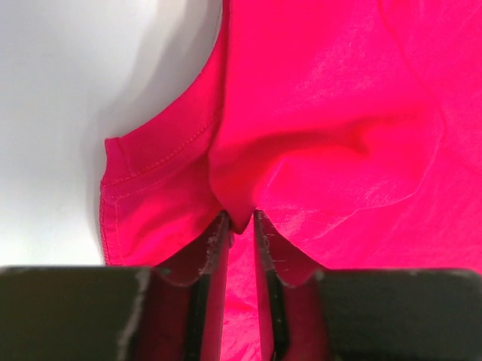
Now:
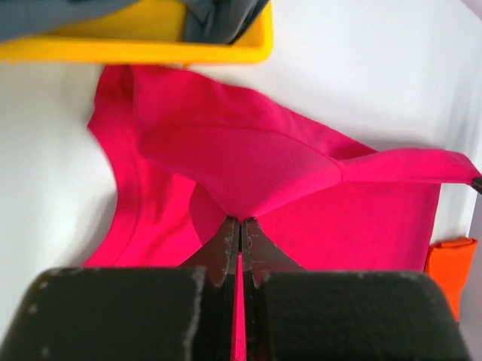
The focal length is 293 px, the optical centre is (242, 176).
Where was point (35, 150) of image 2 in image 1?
out of view
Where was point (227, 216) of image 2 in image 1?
on the gripper
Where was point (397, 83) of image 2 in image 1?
out of view
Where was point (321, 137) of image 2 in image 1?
out of view
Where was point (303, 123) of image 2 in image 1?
out of view
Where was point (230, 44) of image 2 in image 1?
out of view
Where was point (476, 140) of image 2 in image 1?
out of view
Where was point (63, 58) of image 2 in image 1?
out of view
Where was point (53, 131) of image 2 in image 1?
out of view
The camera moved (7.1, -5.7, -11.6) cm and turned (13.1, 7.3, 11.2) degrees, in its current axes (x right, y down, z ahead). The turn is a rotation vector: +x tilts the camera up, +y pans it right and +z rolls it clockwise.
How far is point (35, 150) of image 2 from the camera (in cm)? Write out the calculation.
Match in image 1: out of view, so can't triangulate
Depth by eye ≈ 21.7 cm
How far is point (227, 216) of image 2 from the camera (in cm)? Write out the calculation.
Match in image 1: it moves with the camera, so can't triangulate
Depth by eye ≈ 13.3 cm
